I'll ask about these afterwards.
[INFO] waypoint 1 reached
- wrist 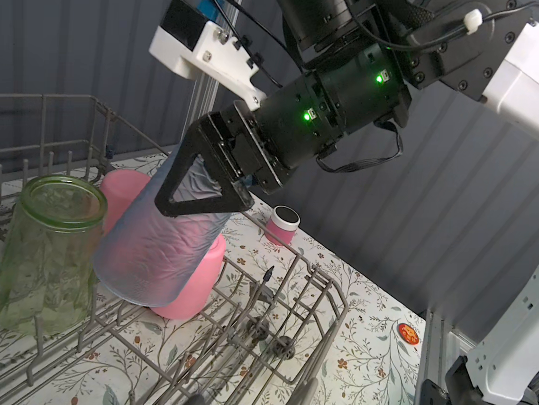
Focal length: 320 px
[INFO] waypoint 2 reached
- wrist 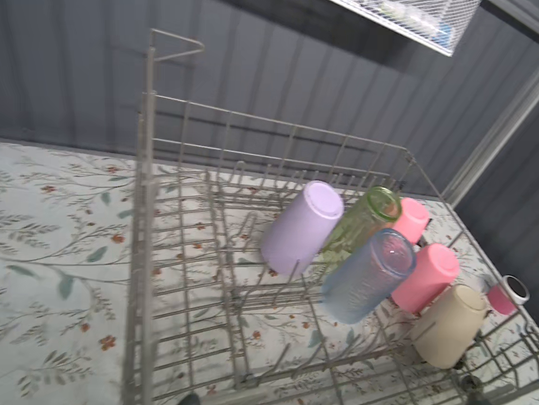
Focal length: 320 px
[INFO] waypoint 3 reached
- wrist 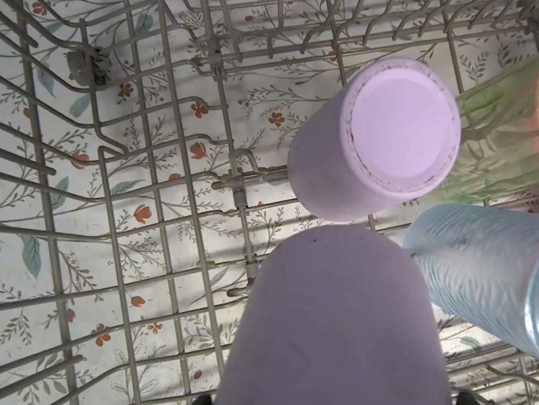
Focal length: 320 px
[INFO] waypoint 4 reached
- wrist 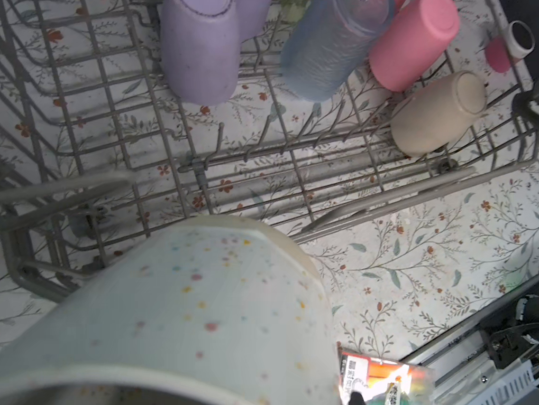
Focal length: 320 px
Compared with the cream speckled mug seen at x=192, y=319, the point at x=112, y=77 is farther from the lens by 347 mm.
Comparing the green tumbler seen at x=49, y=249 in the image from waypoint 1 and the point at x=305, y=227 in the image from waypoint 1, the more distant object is the point at x=305, y=227 in the image from waypoint 1.
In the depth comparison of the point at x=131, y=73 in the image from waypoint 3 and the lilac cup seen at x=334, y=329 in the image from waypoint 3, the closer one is the lilac cup seen at x=334, y=329 in the image from waypoint 3.
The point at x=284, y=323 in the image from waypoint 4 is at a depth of 78 mm.
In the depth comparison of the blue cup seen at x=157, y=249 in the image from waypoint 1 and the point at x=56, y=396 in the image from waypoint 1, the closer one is the blue cup seen at x=157, y=249 in the image from waypoint 1.
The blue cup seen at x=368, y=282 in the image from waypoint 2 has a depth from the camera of 385 mm.
